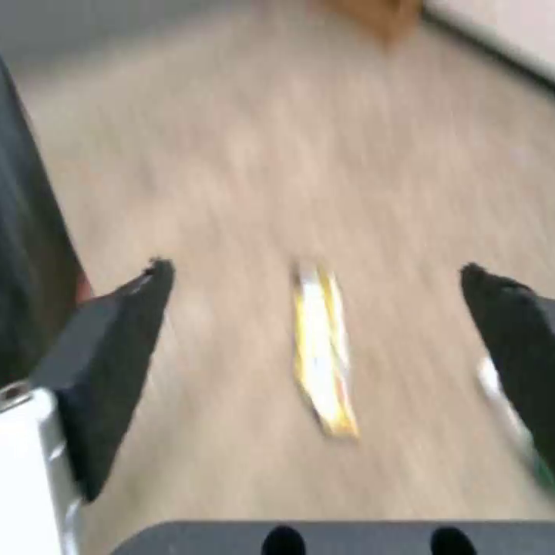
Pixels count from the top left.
From the image, the width of the brown-yellow wrapper at (x=322, y=347) is estimated at three inches.
Relative to the camera, the brown-yellow wrapper at (x=322, y=347) sits at a depth of twenty-two inches.
